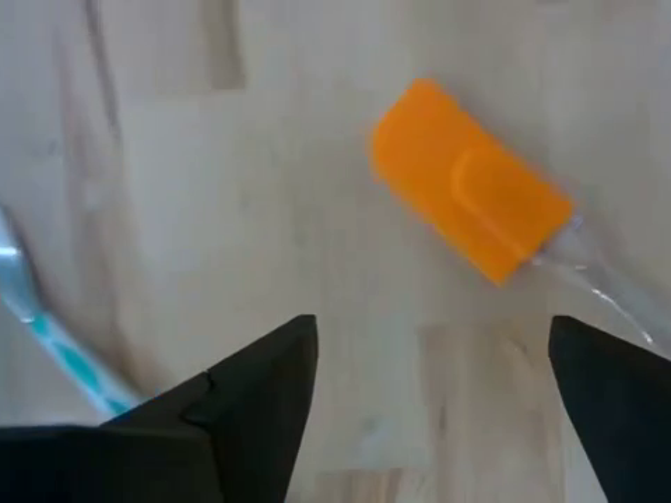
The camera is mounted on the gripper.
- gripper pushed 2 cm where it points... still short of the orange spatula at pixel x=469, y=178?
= Yes.
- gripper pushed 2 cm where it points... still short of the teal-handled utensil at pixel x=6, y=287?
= Yes.
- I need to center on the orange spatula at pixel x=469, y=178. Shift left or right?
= right
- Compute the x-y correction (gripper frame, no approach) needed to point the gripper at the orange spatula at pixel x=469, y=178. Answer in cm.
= right: 1.1, up: 3.2
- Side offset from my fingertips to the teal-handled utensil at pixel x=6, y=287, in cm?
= left: 14.1
